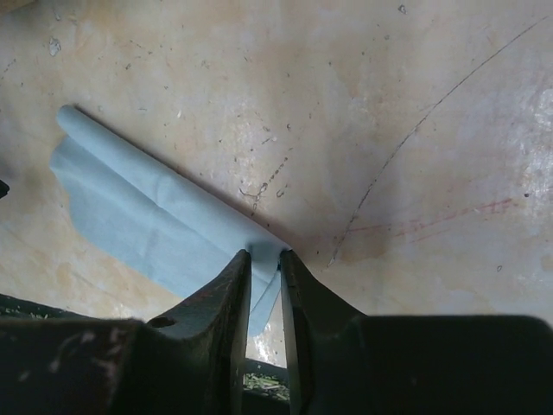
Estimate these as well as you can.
Operator: Give me the depth of the surface at column 149, row 226. Answer in a sentence.
Robot: The surface at column 149, row 226 sits about 7.0 inches away.
Operator: What's the 3D distance the surface at column 98, row 392 to the surface at column 15, row 263? Tell me briefly.
Robot: approx 11.0 inches
Operator: Looking at this photo, what's the depth of the surface at column 48, row 76? Tell me briefly.
Robot: Roughly 6.9 inches from the viewpoint.
Operator: I need the depth offset of the surface at column 15, row 263 relative to the surface at column 396, row 119, please. Tell me briefly.
Robot: About 5.0 inches.
